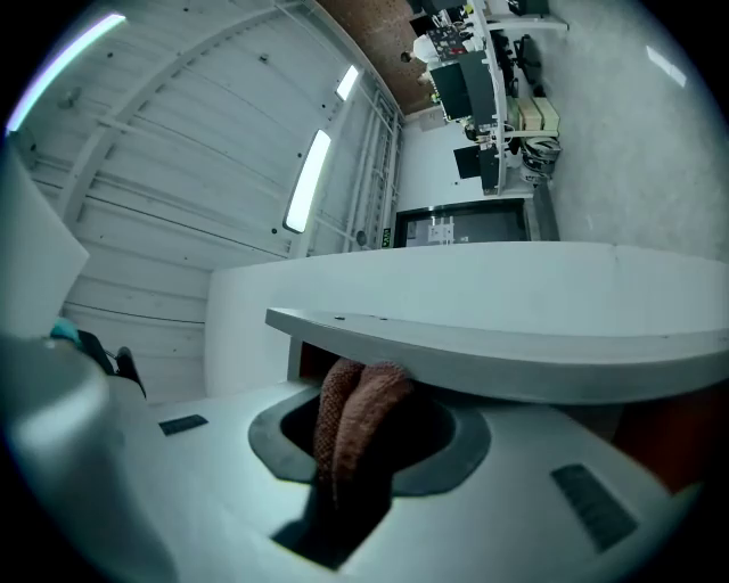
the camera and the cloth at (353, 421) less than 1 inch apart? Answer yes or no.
No.

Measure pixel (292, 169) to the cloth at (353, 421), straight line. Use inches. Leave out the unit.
99.6

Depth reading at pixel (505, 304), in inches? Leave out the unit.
5.3

